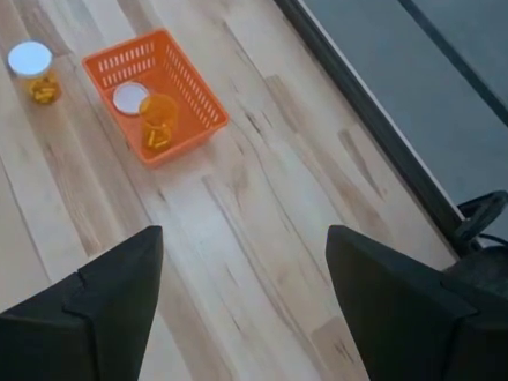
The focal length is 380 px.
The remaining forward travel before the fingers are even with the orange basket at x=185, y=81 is 38.6 centimetres.
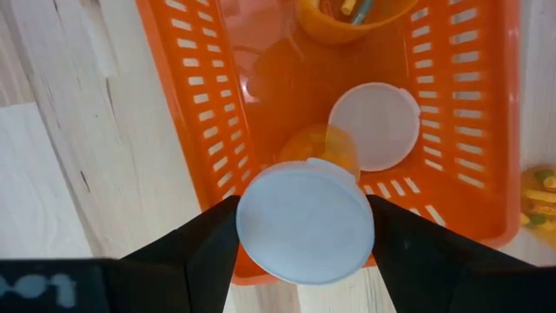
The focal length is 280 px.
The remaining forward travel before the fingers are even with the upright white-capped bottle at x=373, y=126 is 4.2 centimetres.
